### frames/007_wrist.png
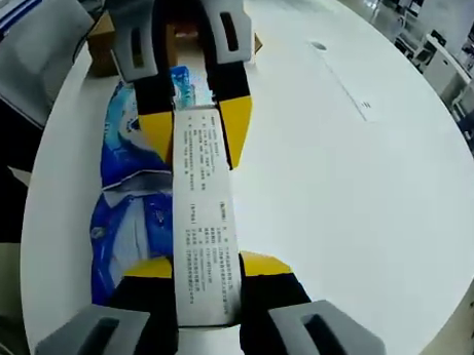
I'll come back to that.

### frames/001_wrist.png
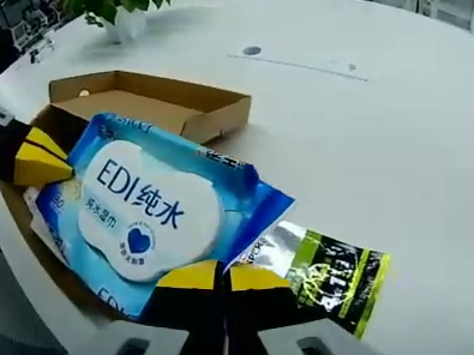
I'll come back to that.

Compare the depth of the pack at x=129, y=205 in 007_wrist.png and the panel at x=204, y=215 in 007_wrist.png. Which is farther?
The pack
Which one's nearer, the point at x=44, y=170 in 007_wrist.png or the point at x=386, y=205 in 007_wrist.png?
The point at x=44, y=170 in 007_wrist.png
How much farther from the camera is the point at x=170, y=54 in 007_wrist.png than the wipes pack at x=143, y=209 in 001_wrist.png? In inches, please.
6.7 in
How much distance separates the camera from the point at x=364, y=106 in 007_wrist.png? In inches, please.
Around 14.2 in
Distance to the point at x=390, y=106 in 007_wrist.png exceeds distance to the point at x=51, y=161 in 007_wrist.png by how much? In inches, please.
Around 6.3 in
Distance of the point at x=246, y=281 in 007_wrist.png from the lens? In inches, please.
Around 3.2 in
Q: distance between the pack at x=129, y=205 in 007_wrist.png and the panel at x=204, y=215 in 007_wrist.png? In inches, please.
Around 4.3 in
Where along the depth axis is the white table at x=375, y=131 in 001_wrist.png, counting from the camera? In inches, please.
Around 12.4 in
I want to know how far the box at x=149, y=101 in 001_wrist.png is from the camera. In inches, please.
Around 15.3 in
